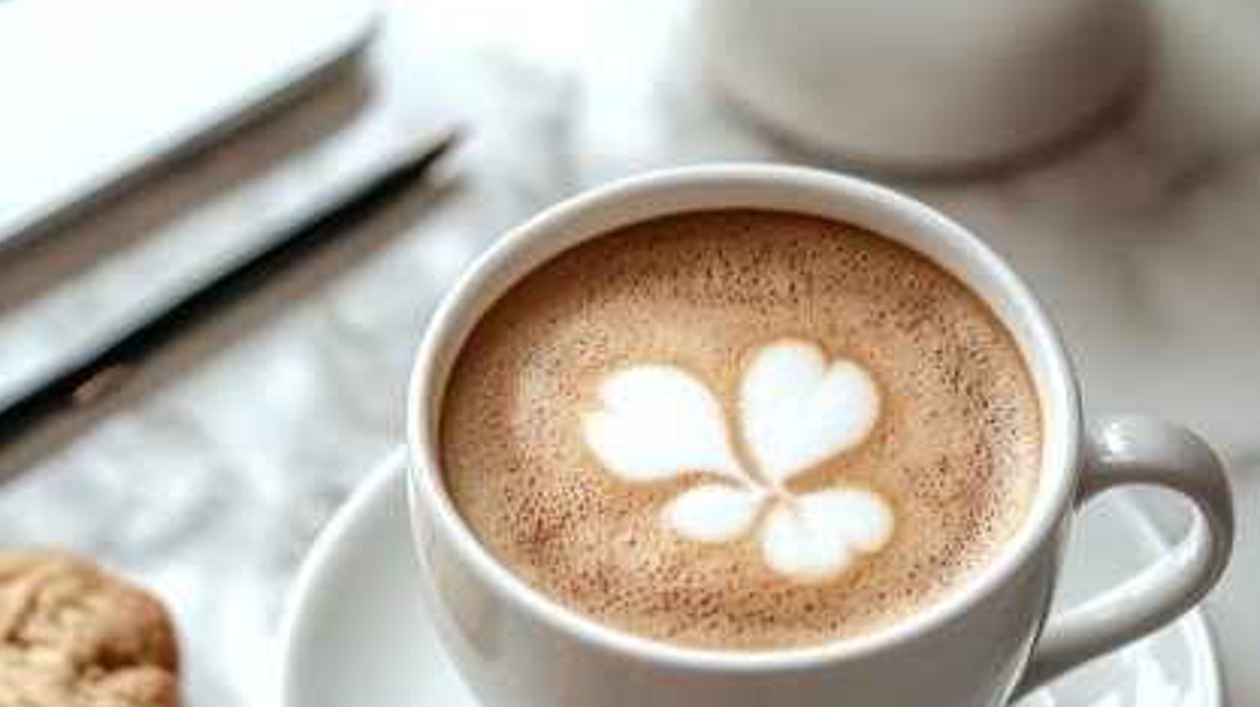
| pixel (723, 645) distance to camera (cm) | 62.0 |
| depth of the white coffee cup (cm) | 60.9 |
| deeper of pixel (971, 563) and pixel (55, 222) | pixel (55, 222) |
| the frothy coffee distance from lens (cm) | 64.6 |
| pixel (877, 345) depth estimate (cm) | 65.7 |
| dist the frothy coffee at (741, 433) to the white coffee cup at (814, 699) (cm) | 5.4 |
